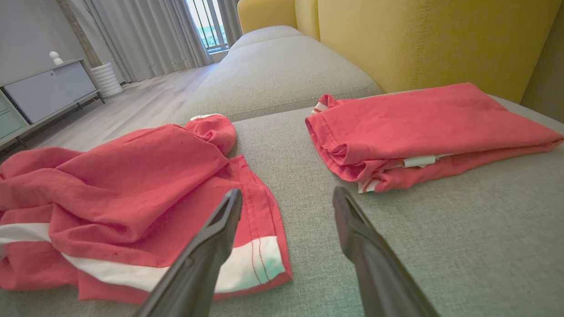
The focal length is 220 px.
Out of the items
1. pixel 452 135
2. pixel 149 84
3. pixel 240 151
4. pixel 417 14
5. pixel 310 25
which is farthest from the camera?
pixel 149 84

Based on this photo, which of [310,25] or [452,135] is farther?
[310,25]

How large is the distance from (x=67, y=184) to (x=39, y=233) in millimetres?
40

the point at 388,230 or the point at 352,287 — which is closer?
the point at 352,287

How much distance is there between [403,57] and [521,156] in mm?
378

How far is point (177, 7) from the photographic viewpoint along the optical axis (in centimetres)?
309.4

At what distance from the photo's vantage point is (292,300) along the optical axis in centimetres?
12.7

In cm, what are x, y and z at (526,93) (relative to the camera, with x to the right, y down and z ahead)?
(57.2, -15.5, 50.3)

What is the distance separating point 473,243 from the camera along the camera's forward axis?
0.138 metres

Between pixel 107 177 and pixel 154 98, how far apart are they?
2.545 meters

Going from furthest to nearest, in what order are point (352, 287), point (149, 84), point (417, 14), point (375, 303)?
point (149, 84)
point (417, 14)
point (352, 287)
point (375, 303)

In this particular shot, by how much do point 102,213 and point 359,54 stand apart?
781mm

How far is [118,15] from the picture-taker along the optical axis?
306.8cm

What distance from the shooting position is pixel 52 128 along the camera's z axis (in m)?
2.163

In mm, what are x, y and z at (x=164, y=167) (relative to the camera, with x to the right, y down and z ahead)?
(-98, 8, 187)

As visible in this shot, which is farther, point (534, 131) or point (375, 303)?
point (534, 131)

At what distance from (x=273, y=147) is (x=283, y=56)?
26.98 inches

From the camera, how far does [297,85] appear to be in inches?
22.52

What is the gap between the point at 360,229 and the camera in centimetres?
7.6

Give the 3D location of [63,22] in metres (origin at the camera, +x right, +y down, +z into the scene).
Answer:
(-2.555, -1.603, 2.617)

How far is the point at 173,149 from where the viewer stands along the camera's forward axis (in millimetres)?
189

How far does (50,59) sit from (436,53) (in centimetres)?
348.5

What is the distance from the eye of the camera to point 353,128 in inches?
9.32
